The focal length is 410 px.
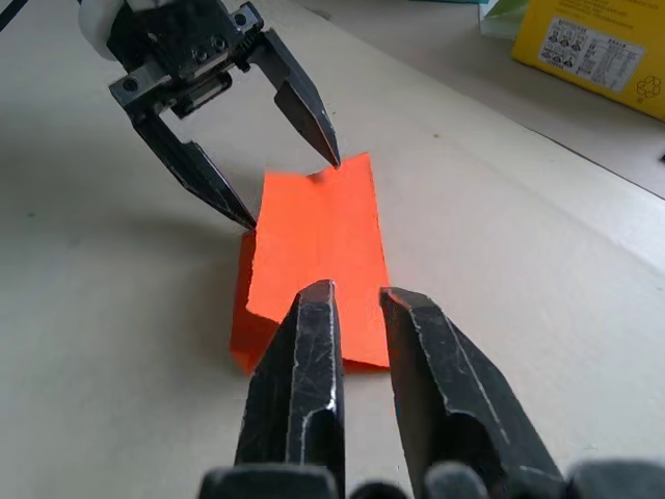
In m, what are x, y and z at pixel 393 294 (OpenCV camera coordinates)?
(0.014, 0.011, 0.094)

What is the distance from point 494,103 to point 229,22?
0.689 ft

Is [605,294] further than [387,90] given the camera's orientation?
No

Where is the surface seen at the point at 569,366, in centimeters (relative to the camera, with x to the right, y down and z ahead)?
(10.0, 5.0, 17.0)

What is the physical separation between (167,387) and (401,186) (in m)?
0.161

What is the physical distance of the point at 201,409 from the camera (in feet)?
0.507

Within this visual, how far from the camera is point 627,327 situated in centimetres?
18.2

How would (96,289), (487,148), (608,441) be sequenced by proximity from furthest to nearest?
(487,148)
(96,289)
(608,441)

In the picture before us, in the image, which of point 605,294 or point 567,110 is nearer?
point 605,294

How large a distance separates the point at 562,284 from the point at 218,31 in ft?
0.652

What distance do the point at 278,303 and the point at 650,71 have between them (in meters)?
0.309

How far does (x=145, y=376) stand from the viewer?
161 mm

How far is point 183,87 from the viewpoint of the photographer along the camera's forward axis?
0.185 meters

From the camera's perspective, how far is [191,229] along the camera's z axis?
0.212 meters

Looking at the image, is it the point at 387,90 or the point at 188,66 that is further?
the point at 387,90

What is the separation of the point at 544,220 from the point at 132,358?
21.8cm

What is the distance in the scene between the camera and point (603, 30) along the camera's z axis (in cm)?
28.7

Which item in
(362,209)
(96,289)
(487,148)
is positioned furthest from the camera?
(487,148)

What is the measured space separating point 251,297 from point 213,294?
0.048 m

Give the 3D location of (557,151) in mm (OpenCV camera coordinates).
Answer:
(150, -65, 268)

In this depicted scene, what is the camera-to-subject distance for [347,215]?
0.716 feet

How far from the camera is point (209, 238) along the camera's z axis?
0.688ft

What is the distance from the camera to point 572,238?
21.7 cm
